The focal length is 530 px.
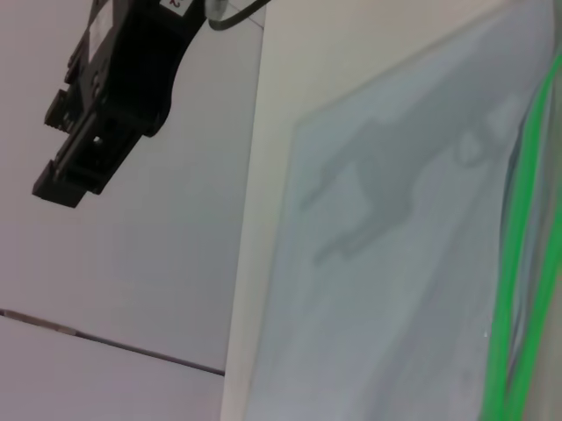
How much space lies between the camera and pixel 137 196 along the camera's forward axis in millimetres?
406

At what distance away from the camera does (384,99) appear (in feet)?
1.189

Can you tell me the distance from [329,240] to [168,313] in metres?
0.134

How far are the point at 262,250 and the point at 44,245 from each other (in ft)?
0.532

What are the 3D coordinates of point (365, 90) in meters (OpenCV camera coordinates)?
(0.064, -0.087, 0.382)

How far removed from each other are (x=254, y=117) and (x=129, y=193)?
6.18 inches

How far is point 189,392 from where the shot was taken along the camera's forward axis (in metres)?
0.396

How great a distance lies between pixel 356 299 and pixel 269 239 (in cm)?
11.6

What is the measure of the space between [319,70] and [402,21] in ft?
0.298

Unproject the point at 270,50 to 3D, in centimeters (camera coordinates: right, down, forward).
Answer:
(-0.4, -15.6, 51.4)

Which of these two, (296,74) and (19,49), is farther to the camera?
(296,74)

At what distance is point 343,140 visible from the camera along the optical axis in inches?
15.27

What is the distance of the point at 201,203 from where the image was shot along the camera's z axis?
0.444 meters

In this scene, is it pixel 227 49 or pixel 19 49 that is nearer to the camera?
pixel 19 49

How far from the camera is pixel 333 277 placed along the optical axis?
357mm

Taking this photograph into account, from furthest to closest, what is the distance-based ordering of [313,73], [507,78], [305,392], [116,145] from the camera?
[313,73] > [305,392] > [507,78] > [116,145]

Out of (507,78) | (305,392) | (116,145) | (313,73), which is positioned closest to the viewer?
(116,145)

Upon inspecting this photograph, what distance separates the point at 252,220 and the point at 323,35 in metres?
0.165

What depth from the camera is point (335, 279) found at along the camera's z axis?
0.355 metres

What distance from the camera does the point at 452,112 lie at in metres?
0.305

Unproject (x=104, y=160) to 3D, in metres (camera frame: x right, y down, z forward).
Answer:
(-0.056, -0.017, 0.176)

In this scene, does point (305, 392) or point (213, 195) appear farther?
point (213, 195)

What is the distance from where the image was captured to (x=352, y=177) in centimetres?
36.8
